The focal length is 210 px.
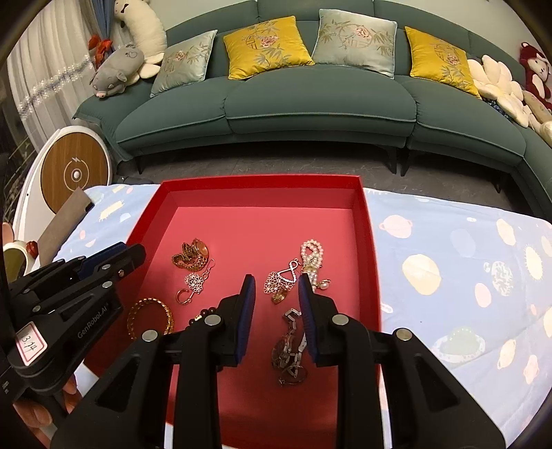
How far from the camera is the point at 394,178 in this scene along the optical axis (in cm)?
81.3

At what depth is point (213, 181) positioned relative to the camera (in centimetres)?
23.5

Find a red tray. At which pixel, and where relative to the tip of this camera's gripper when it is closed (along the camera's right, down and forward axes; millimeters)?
[366,221], offset (76, -39, 42)

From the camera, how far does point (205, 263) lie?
0.22 meters

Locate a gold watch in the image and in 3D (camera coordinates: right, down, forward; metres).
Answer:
[193,254], at (-0.088, 0.032, 0.213)

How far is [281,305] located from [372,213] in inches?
5.74

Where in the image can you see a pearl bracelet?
[312,254]

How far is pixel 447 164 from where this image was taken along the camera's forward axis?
32.49 inches

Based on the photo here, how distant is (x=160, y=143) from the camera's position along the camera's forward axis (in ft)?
2.79

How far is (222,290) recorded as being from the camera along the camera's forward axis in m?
0.20

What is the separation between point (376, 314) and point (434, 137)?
30.41 inches

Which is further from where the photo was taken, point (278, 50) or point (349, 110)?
point (278, 50)

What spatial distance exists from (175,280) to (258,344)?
4.49 inches

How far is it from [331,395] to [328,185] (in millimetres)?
199

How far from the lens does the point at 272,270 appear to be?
0.668 feet

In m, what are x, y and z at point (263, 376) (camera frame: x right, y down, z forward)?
(-0.010, 0.124, 0.141)

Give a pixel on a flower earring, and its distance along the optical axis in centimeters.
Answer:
(276, 282), 19.4 centimeters

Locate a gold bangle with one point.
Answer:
(150, 318)

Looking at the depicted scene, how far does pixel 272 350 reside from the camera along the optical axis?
6.08 inches

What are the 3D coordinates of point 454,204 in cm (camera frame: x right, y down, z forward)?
(25.0, -2.8, 21.8)

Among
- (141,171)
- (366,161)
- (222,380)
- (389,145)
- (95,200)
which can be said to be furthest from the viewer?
(141,171)

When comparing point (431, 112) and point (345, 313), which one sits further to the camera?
point (431, 112)

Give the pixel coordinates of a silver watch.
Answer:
(290, 349)
